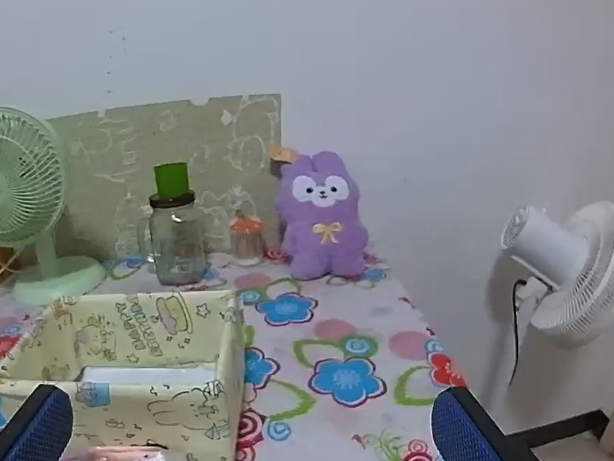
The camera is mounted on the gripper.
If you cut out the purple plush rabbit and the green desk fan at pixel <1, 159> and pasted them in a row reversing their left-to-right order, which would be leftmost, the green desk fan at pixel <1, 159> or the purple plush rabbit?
The purple plush rabbit
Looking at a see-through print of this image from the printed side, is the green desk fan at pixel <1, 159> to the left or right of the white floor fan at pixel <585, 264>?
Left
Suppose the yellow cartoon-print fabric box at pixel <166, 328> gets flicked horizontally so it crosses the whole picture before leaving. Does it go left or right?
Right
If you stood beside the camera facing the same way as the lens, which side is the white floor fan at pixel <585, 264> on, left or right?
Right
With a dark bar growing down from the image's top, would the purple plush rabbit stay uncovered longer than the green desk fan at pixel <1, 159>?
Yes
